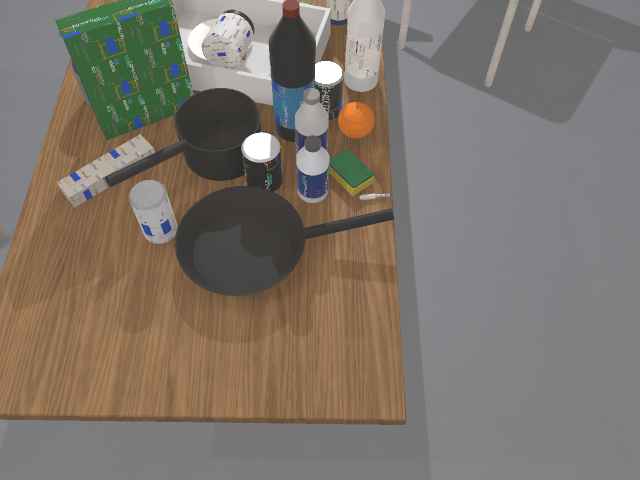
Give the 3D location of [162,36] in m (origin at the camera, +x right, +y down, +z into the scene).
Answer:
(-0.302, -0.390, 1.204)

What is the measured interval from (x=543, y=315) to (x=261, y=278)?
108.0 cm

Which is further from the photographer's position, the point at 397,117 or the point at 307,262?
the point at 397,117

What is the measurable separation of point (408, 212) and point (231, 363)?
1144 mm

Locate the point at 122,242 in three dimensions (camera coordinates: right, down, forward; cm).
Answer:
(-37.8, 0.5, 120.2)

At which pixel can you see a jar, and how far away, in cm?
[228,39], 132.3 cm

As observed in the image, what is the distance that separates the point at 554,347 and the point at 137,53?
1.385 metres

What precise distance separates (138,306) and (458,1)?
2.115 metres

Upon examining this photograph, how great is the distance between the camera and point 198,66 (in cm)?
135.2

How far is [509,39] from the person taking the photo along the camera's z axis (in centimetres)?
254.0

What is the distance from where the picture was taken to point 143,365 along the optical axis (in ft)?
3.514

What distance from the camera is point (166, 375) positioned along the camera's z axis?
41.81 inches

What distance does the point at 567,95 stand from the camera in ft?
7.796

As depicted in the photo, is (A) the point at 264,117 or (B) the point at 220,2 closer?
(A) the point at 264,117

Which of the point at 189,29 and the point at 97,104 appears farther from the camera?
the point at 189,29

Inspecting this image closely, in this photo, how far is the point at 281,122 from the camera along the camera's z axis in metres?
1.301

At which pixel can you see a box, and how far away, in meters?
(96, 170), 1.248 meters

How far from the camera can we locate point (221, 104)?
1.325 meters

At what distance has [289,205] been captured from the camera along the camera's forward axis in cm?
119.8
